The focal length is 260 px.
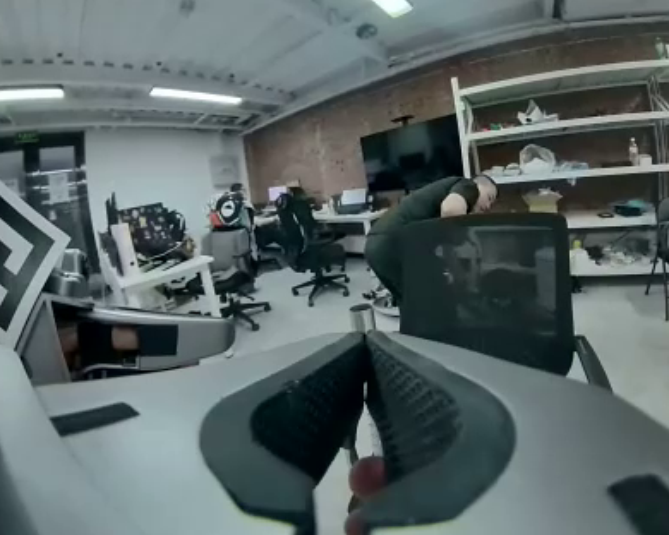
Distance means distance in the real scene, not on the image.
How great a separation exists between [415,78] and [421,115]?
1.781 ft

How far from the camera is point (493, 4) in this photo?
5.075 ft

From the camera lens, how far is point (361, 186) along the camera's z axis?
3747 millimetres

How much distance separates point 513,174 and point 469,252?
1854mm

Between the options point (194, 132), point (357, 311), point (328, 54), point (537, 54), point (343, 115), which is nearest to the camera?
point (357, 311)

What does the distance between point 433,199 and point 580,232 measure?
2323mm

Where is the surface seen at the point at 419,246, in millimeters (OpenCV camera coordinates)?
(265, -62, 788)

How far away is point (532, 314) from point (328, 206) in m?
3.603

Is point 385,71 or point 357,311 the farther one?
point 385,71

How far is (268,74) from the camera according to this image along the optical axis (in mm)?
3264

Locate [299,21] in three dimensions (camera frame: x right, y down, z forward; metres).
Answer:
(-0.470, -2.585, 2.013)

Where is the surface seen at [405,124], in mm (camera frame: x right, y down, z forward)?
(830, -1676, 2672)

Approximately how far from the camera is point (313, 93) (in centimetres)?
378.9

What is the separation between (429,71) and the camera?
2.539 meters

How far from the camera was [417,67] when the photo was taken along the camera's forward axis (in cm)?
261.2

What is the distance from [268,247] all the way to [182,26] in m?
3.599

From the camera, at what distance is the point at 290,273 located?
3.895 m

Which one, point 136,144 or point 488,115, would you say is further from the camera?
point 136,144

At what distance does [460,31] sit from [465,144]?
184.7cm

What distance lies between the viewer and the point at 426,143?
98.03 inches

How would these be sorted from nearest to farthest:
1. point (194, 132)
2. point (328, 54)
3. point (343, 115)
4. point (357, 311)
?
1. point (357, 311)
2. point (328, 54)
3. point (343, 115)
4. point (194, 132)

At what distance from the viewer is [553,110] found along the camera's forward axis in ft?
5.942

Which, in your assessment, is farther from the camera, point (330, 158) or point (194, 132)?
point (194, 132)
